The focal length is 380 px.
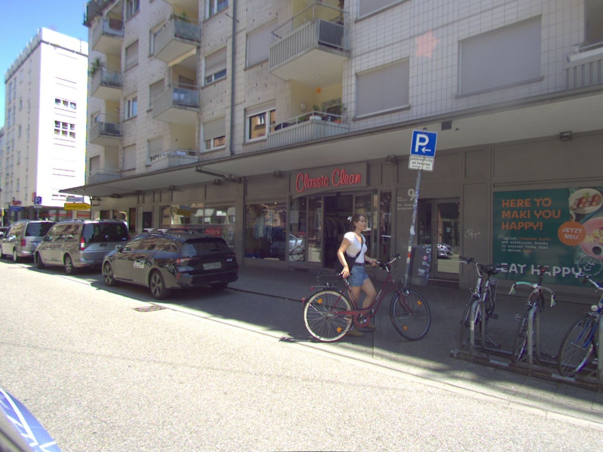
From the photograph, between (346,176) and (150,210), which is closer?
(346,176)

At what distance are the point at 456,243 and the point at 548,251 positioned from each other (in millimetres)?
4064

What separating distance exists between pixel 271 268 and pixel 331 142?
571cm

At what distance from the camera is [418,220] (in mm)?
9661

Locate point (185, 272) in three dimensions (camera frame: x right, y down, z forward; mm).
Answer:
(-2408, 948, 7959)

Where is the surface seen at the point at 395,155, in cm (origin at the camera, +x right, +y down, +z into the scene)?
(256, -186, 1012)

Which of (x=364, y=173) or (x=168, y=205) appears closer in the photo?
(x=364, y=173)

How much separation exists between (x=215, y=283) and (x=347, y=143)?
453 centimetres

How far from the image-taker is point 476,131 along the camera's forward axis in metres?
7.85

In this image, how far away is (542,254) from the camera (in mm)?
7726

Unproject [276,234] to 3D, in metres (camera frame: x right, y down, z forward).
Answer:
(-0.92, 0.31, 13.75)

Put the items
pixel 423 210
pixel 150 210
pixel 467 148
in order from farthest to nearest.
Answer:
pixel 150 210 → pixel 423 210 → pixel 467 148

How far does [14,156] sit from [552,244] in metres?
50.3

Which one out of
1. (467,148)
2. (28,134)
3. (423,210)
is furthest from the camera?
(28,134)

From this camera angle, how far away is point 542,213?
7.77m

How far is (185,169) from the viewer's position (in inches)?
544

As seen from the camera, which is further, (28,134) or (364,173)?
(28,134)

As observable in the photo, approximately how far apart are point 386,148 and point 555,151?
3656mm

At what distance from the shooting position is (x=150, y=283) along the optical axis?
856 centimetres

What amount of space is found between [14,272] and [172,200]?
6.69 meters

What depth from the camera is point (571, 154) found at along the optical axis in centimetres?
741

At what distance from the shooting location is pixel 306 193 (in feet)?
40.3

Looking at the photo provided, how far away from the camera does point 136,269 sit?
354 inches
